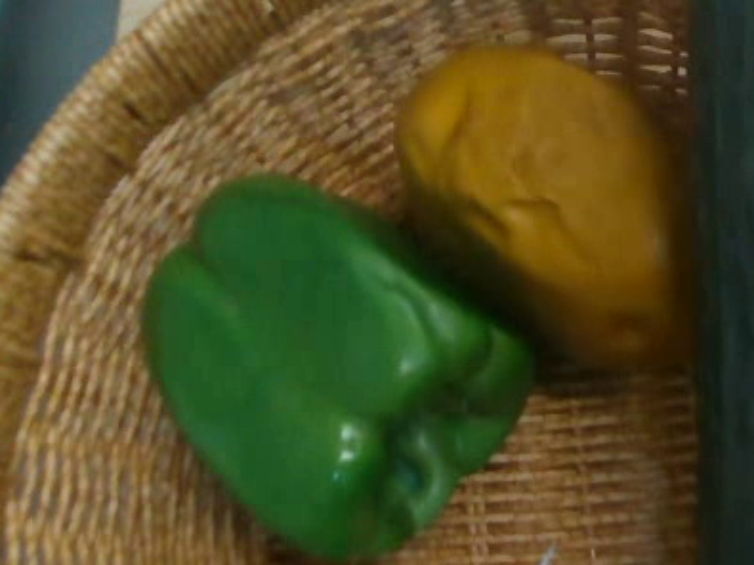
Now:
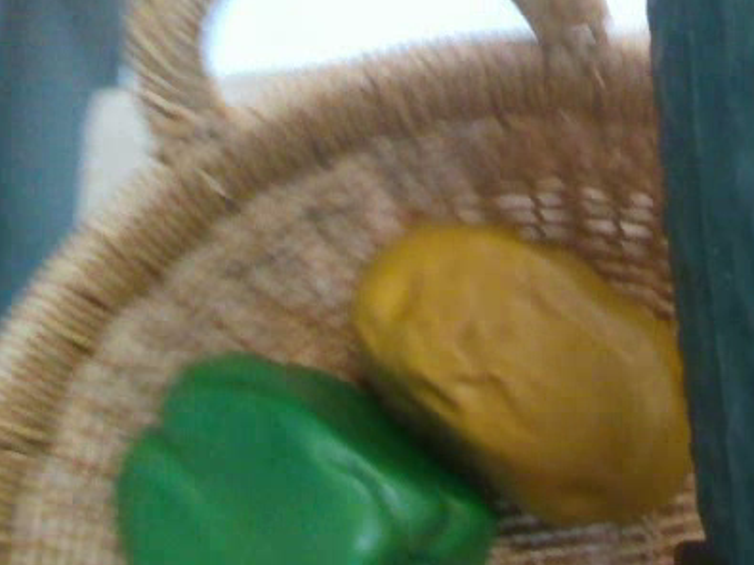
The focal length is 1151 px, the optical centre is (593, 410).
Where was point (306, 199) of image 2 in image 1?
[356, 24]
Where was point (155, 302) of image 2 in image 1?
[196, 124]
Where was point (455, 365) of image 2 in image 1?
[508, 187]
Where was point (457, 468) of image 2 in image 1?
[500, 306]
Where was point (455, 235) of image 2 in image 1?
[512, 54]
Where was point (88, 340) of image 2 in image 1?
[126, 156]
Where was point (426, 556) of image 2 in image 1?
[466, 391]
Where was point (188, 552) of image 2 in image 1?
[223, 367]
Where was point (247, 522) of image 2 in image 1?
[286, 338]
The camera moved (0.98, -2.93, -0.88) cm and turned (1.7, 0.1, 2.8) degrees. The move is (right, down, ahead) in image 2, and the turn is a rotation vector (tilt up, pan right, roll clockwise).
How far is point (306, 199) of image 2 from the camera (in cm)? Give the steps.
Same point in image 1: (356, 24)
Lens distortion: small
Corrected for the turn = (356, 24) rotated by (-1.7, -0.1, -2.8) degrees = (339, 73)
Parallax in y = 73 - 199 = -126 px
Pixels from centre = 73 - 410 = -337 px
Depth = (focal length * move down - pixels from centre * move ahead) / parallax = (1151 * (-2.93) - (-337) * (-0.88)) / (-126) = (-3372.43 - 296.56) / (-126) = -3668.99 / (-126) = 29.1 cm
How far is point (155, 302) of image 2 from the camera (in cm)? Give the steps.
Same point in image 1: (196, 124)
Lens distortion: small
Corrected for the turn = (196, 124) rotated by (-1.7, -0.1, -2.8) degrees = (184, 179)
Parallax in y = 179 - 302 = -123 px
Pixels from centre = 179 - 410 = -231 px
Depth = (focal length * move down - pixels from centre * move ahead) / parallax = (1151 * (-2.93) - (-231) * (-0.88)) / (-123) = (-3372.43 - 203.28) / (-123) = -3575.71 / (-123) = 29.1 cm
